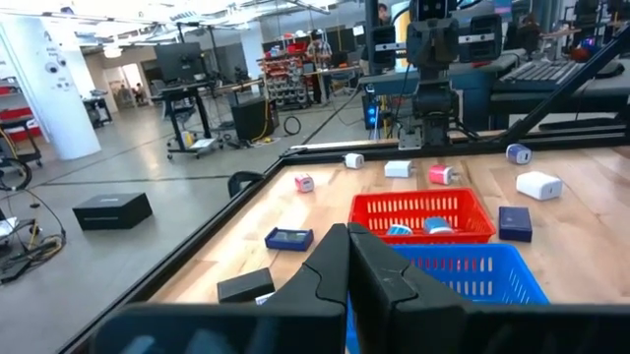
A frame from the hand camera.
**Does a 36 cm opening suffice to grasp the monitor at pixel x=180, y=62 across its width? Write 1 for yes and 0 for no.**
0

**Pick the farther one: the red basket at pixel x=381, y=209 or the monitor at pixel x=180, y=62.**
the monitor

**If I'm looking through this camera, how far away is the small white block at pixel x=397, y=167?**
62.5 cm

